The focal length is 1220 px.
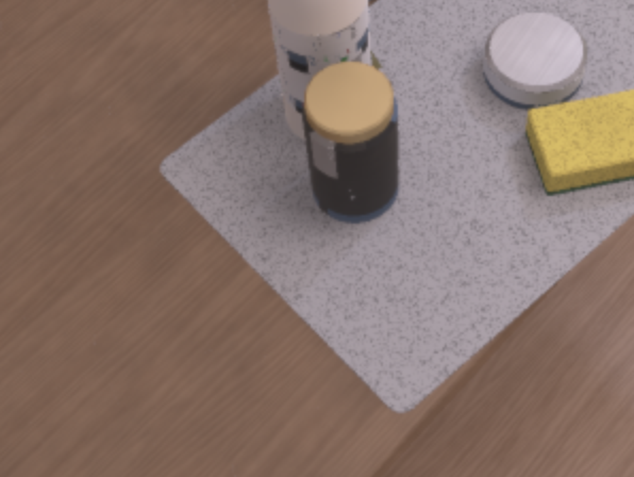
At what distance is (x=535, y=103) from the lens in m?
1.017

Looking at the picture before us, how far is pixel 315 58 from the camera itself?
92.2 cm

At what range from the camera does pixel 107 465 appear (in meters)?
0.908

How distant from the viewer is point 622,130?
978 millimetres

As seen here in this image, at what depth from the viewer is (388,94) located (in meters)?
0.889

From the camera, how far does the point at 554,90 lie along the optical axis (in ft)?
3.293

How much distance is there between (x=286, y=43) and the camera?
3.022 feet

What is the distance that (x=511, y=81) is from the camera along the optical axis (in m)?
1.007

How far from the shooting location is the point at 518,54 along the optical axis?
1018mm
